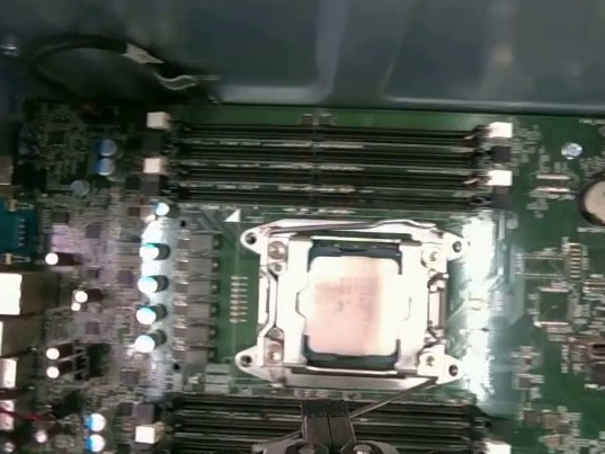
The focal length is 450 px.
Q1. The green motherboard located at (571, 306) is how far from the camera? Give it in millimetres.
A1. It's 202 mm away.

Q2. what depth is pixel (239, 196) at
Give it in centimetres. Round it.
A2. That's 21 cm.

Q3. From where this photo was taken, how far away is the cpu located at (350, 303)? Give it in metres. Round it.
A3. Roughly 0.20 m from the viewpoint.

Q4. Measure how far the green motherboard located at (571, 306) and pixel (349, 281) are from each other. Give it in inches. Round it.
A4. About 4 in apart.

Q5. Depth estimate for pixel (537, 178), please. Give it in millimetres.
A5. About 207 mm.

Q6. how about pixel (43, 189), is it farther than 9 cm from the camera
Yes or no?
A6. Yes

